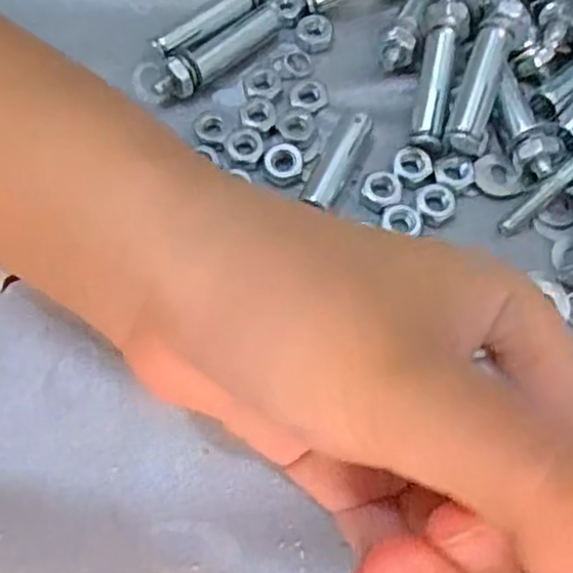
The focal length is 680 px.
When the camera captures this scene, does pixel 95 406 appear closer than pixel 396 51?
Yes

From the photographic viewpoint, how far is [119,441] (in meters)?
0.194

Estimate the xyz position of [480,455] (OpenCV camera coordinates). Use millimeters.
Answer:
(29, 25, 103)

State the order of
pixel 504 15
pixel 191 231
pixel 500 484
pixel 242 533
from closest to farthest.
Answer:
pixel 500 484
pixel 191 231
pixel 242 533
pixel 504 15

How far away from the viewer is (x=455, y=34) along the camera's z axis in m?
0.242

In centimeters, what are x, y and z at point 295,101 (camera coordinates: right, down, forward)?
(0.3, -6.5, 24.2)

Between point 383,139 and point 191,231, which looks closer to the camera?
point 191,231

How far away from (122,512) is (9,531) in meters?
0.031

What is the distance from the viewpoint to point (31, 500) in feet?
0.605

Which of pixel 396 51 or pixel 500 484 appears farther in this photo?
pixel 396 51

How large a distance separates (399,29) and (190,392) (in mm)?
162

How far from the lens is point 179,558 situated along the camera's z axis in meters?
0.183

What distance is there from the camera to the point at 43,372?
20.3 cm

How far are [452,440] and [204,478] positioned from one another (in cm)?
10.4

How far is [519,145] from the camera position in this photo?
9.19 inches

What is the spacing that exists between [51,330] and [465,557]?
142 millimetres

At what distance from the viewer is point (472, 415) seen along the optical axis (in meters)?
0.106

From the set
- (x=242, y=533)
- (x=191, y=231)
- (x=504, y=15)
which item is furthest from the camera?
(x=504, y=15)

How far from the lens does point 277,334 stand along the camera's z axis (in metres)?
0.119

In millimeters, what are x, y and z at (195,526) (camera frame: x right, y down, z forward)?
(-26, 67, 186)

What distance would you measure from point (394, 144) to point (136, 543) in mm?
154

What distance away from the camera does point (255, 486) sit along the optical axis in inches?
7.61

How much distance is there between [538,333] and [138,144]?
91 millimetres
